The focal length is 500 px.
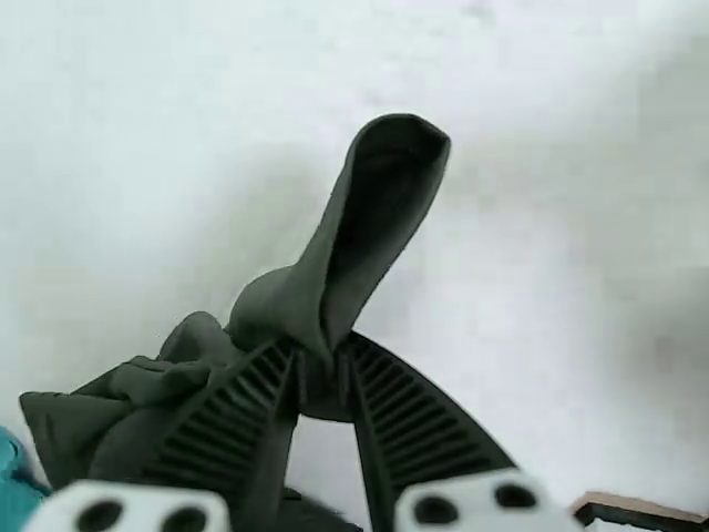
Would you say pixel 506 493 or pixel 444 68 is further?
pixel 444 68

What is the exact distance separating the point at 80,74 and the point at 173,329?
13.0cm

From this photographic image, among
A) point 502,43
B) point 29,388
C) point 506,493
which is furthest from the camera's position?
point 29,388

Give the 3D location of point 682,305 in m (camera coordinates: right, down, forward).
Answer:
(0.153, 0.018, 0.234)

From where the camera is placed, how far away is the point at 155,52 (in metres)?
0.227

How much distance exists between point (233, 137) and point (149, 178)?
0.156 ft

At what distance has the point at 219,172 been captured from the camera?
240mm

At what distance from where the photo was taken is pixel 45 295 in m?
0.268

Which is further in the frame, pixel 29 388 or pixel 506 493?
pixel 29 388

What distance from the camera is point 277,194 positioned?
9.44 inches

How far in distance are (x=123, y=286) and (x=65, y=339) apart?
49 millimetres

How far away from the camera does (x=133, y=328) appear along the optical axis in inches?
10.53

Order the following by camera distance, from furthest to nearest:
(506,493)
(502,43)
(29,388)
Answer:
(29,388) → (502,43) → (506,493)

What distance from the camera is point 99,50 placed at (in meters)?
0.229

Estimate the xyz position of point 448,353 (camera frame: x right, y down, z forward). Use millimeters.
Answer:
(48, 44, 253)

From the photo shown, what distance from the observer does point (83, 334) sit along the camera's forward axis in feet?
0.892

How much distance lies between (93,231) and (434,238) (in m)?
0.171

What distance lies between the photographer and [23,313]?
272mm

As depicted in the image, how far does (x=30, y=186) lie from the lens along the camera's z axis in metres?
0.251

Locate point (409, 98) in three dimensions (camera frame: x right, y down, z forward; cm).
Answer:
(2.5, -7.5, 22.2)

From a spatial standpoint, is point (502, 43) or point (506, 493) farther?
point (502, 43)

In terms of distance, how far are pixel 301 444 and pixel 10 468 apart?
16.8 cm

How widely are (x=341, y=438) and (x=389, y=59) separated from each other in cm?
19.2
